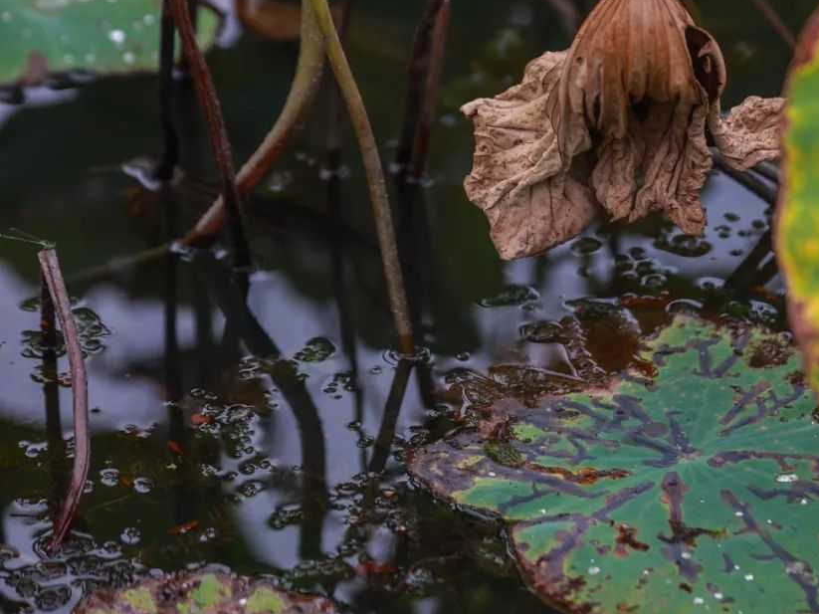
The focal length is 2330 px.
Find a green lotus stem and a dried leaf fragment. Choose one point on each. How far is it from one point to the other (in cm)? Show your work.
Green lotus stem: at (332, 44), depth ≈ 116.0 cm
Dried leaf fragment: at (601, 125), depth ≈ 115.7 cm
Offset in the image plane ≈ 14.0 cm
Depth offset = 116.0 − 115.7 = 0.3 cm
Total distance = √(offset in the image plane² + depth offset²) = √(14.0² + 0.3²) = 14.0 cm
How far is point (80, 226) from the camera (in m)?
1.33
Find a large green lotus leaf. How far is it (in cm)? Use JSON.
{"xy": [685, 494], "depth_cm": 108.7}
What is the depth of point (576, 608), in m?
1.04
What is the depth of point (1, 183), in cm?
136.2
